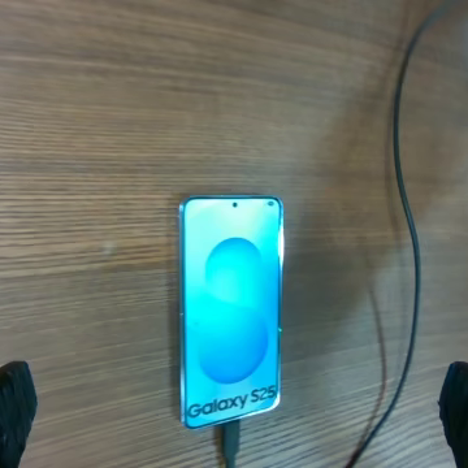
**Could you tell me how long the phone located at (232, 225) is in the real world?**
~14.3cm.

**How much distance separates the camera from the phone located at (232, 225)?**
~25.9cm.

